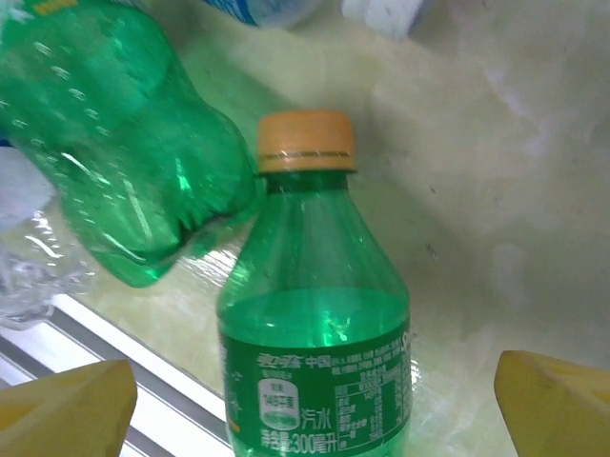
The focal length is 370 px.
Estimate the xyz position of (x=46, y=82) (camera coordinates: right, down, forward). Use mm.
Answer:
(-71, -40, 100)

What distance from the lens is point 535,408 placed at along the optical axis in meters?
0.078

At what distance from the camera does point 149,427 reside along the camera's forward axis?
17.1cm

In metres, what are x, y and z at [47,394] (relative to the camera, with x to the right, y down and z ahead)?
(-0.051, 0.033, 0.073)

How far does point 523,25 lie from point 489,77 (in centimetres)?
2.1

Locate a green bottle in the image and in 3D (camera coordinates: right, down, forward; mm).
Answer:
(315,362), at (2, 34, 95)

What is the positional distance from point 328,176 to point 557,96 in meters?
0.093

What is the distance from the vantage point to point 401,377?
0.347 feet

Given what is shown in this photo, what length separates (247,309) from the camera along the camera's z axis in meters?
0.103

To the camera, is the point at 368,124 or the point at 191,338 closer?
the point at 368,124

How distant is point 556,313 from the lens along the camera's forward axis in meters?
0.140

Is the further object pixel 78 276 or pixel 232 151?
pixel 78 276

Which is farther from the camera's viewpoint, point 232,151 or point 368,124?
point 368,124

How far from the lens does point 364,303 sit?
102 mm

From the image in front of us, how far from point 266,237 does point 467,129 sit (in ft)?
0.284

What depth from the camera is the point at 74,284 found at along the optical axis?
0.547 ft

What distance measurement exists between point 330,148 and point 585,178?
0.099 meters

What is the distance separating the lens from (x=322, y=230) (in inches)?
4.24
